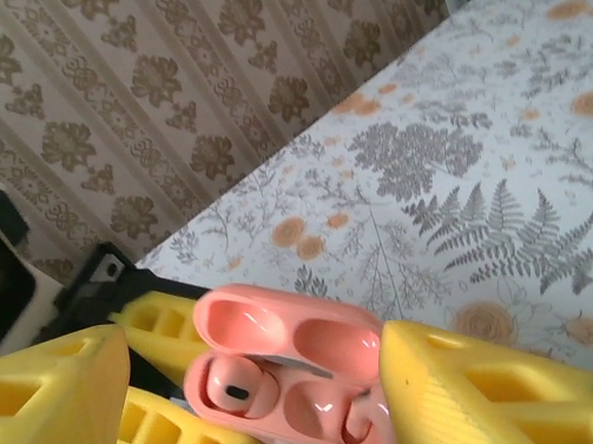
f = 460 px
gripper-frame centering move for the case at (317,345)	1.9 centimetres right, 3.1 centimetres down
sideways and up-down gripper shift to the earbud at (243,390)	0.2 centimetres left, 3.9 centimetres down
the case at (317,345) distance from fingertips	4.7 centimetres
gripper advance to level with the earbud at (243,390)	2.1 centimetres
